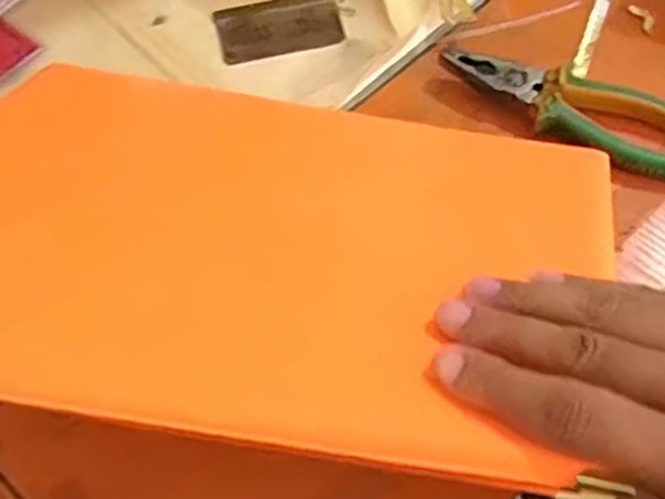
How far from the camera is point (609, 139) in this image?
0.41m

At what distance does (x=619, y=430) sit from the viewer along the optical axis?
0.718 feet

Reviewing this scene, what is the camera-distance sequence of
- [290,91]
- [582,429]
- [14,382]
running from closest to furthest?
1. [582,429]
2. [14,382]
3. [290,91]

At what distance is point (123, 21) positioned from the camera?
507mm

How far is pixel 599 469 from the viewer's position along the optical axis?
0.724 ft

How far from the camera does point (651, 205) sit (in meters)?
0.40

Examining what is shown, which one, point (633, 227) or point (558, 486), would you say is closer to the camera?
point (558, 486)

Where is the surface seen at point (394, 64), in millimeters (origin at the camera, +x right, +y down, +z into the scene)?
(41, -119, 468)

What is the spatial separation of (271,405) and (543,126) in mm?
246

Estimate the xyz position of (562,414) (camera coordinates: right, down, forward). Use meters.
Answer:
(0.075, 0.054, 0.228)

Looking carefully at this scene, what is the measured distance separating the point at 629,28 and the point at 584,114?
0.314 ft

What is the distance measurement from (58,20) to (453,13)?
0.837 ft

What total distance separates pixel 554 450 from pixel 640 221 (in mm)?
213

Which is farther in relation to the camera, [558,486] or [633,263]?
[633,263]

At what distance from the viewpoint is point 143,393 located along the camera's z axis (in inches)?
11.04

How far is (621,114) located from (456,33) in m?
0.13

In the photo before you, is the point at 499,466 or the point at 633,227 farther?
the point at 633,227

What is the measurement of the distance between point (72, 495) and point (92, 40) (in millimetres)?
284

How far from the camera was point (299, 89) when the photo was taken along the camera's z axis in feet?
1.53

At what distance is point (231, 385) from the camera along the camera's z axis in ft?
0.95

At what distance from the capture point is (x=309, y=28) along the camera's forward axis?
19.35 inches

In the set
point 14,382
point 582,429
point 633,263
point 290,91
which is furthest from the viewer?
point 290,91

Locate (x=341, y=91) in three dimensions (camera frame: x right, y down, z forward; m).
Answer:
(0.007, -0.100, 0.464)
